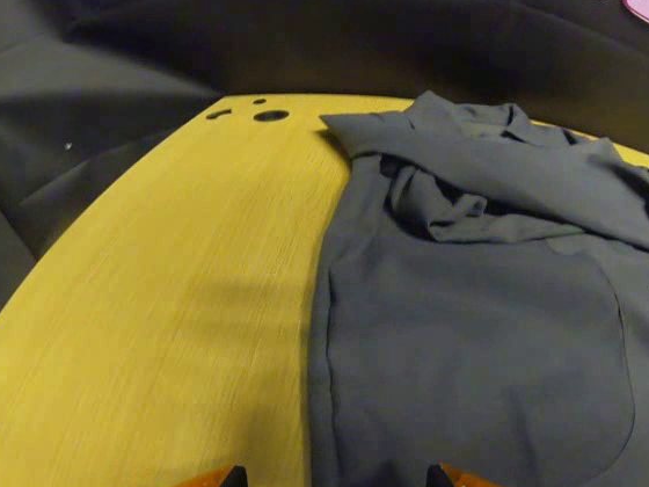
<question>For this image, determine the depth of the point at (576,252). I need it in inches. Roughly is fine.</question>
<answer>10</answer>
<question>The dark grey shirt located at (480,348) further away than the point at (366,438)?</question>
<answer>Yes</answer>
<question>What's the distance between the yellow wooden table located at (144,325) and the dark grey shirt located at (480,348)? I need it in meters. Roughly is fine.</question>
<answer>0.22</answer>
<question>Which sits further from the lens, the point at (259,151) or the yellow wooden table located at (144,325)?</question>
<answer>point at (259,151)</answer>
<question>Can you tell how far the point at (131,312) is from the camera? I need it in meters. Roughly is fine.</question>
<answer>0.24</answer>
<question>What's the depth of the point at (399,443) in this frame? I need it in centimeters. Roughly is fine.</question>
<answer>16</answer>
